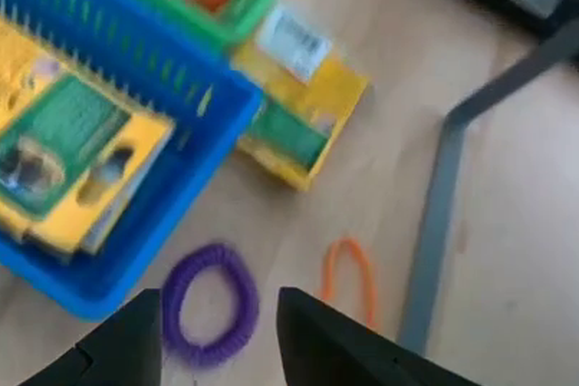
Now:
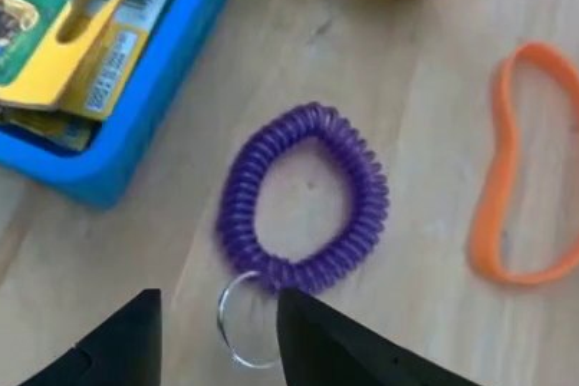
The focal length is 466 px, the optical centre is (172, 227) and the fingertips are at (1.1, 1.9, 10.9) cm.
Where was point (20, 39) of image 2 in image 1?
[50, 190]
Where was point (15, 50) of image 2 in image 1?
[45, 199]
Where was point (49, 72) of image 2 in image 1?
[70, 223]
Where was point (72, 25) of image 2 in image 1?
[87, 189]
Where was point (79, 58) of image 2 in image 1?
[93, 219]
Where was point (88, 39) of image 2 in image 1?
[100, 207]
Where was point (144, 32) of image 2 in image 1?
[127, 197]
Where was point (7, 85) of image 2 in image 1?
[38, 223]
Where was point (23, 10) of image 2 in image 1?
[54, 169]
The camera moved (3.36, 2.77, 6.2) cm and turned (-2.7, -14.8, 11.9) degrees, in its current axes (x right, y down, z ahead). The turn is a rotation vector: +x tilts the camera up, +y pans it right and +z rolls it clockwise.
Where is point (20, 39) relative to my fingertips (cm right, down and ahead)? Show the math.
Match in image 1: (50, 190)
Lens distortion: small
Without the rotation = (50, 190) rotated by (2.7, 14.8, -11.9) degrees = (165, 182)
Parallax in x = 165 - 20 = 145 px
Pixels from centre = 165 - 172 = -7 px
Depth = (focal length * move right - pixels from centre * move ahead) / parallax = (466 * 3.36 - (-7) * 6.2) / 145 = (1565.76 - (-43.4)) / 145 = 1609.16 / 145 = 11.1 cm
Right of the camera = (x - centre x) * depth / focal length = (20 - 172) * 11.1 / 466 = -3.6 cm
Down from the camera = (y - centre y) * depth / focal length = (39 - 227) * 11.1 / 466 = -4.5 cm
From the fingertips = (right, down, depth) - fingertips = (-3.6, -4.5, 11.1) - (1.1, 1.9, 10.9) = (-4.7, -6.4, 0.2) cm
Would closing now pinch that exact spot? no
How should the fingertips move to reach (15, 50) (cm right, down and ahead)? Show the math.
Match in image 1: (45, 199)
Lens distortion: small
Without the rotation = (45, 199) rotated by (2.7, 14.8, -11.9) degrees = (162, 192)
Parallax in x = 162 - 15 = 147 px
Pixels from centre = 162 - 172 = -10 px
Depth = (focal length * move right - pixels from centre * move ahead) / parallax = (466 * 3.36 - (-10) * 6.2) / 147 = (1565.76 - (-62)) / 147 = 1627.76 / 147 = 11.1 cm
Right of the camera = (x - centre x) * depth / focal length = (15 - 172) * 11.1 / 466 = -3.7 cm
Down from the camera = (y - centre y) * depth / focal length = (50 - 227) * 11.1 / 466 = -4.2 cm
From the fingertips = (right, down, depth) - fingertips = (-3.7, -4.2, 11.1) - (1.1, 1.9, 10.9) = (-4.8, -6.1, 0.2) cm
Would closing now pinch that exact spot? no
